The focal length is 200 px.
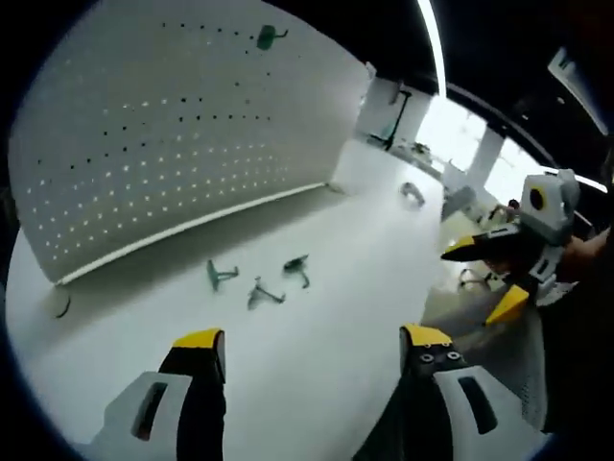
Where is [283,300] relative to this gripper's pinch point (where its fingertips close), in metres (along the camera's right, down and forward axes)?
(-0.032, 0.034, 0.129)

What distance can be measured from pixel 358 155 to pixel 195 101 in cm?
108.8

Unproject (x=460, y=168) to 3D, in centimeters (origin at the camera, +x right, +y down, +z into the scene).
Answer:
(382.2, -168.8, 396.4)

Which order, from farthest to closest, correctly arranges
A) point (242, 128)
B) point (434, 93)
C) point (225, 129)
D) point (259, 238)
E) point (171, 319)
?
point (434, 93) > point (259, 238) > point (242, 128) > point (225, 129) > point (171, 319)

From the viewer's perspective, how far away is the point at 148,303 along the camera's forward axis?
0.180m

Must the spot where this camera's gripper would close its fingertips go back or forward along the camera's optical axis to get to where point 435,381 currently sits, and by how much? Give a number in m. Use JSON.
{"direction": "back", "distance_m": 0.073}

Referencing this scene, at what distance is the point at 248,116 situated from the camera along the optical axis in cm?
27.1

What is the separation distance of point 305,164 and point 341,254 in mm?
237

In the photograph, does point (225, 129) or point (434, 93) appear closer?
point (225, 129)

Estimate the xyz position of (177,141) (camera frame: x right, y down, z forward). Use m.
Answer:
(-0.173, -0.122, 0.207)

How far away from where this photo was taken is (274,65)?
0.234 metres

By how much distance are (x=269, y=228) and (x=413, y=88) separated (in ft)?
19.253

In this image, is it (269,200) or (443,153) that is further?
(443,153)

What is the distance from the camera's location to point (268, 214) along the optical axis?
0.394 metres

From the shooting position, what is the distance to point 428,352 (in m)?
0.073

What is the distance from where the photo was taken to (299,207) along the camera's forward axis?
0.449 m

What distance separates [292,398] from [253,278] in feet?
0.537

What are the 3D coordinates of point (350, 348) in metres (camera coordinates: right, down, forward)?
(0.050, 0.139, 0.221)

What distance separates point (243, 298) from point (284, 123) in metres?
0.303

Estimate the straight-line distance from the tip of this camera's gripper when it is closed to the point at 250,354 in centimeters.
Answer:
11.5

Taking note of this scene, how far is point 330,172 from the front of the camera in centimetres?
57.9

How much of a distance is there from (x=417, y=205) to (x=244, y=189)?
676mm

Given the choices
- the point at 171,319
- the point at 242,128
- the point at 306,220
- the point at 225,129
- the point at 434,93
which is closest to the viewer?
the point at 171,319

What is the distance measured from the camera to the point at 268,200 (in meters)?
0.431

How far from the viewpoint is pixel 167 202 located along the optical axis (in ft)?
0.800

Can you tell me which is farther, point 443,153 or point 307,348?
point 443,153

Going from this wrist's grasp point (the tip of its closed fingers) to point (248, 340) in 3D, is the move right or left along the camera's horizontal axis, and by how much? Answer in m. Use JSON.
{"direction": "left", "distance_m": 0.065}
